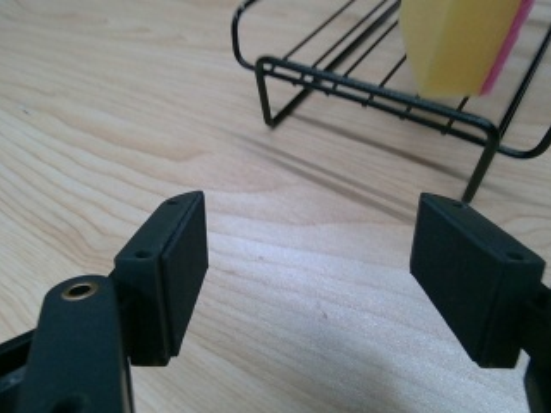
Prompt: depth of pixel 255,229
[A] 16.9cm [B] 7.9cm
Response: [A]

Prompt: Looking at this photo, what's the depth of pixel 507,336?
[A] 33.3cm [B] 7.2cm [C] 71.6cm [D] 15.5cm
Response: [B]

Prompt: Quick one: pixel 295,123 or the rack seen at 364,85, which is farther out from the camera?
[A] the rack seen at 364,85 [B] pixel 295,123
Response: [B]

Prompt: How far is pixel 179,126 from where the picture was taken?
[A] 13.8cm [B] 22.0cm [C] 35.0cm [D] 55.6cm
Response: [B]

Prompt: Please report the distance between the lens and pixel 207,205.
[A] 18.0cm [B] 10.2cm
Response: [A]

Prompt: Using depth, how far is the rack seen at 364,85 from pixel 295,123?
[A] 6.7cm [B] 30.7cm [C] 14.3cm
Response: [A]

